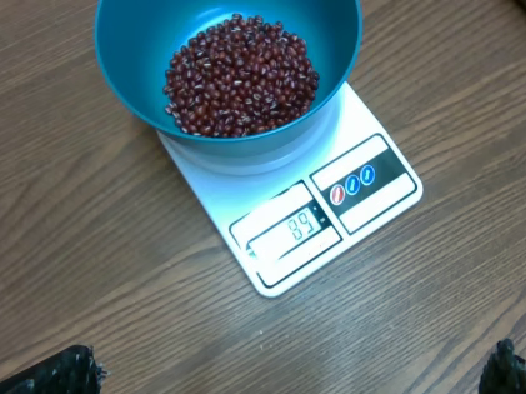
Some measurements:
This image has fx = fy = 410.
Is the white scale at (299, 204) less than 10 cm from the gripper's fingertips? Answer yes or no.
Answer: No
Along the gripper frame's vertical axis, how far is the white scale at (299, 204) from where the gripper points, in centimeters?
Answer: Move 5 cm down.
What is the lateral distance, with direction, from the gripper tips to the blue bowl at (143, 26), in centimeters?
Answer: That's 11 cm left.
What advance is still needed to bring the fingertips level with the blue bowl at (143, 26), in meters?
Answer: Something like 0.25 m.
